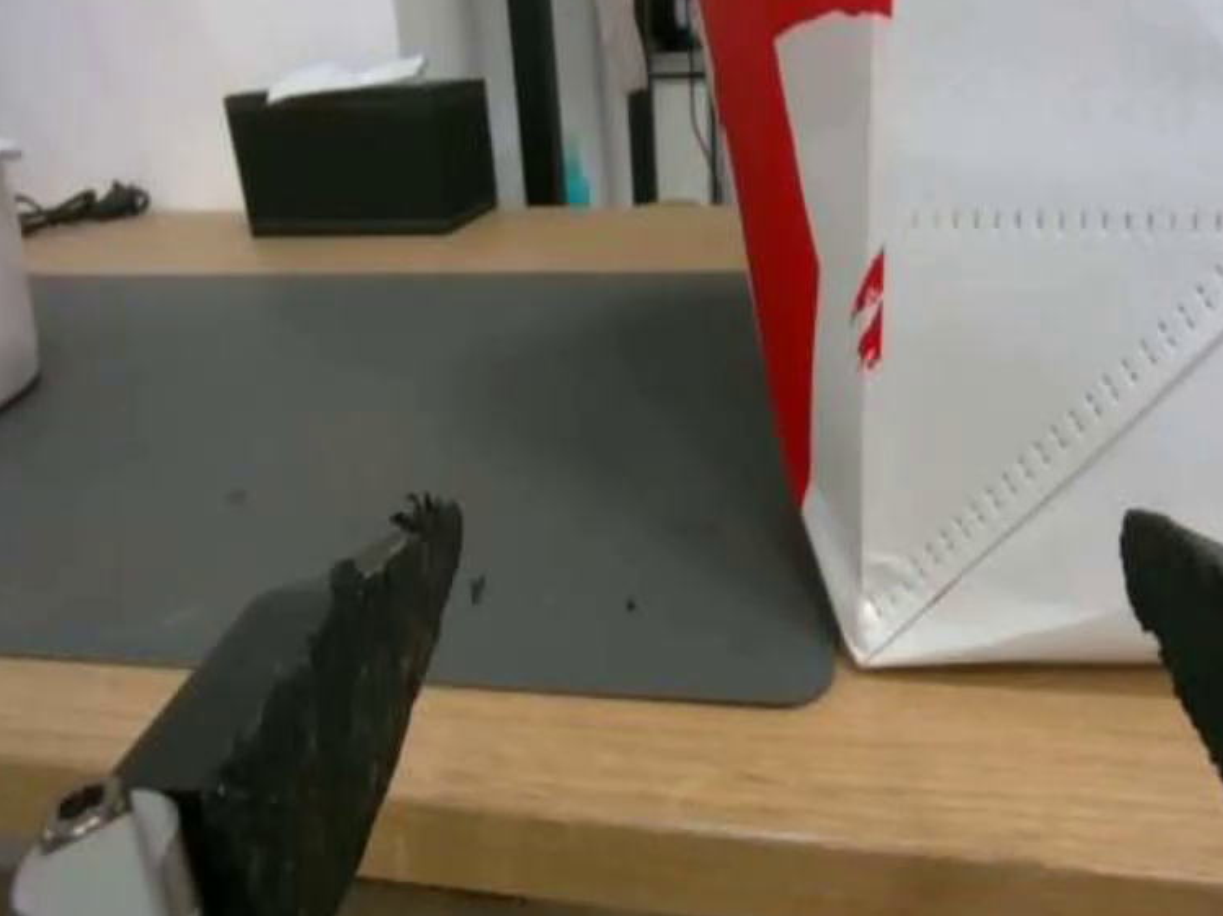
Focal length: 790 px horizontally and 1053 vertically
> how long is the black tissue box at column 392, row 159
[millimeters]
~227mm
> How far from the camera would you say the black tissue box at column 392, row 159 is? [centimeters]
~70.8cm
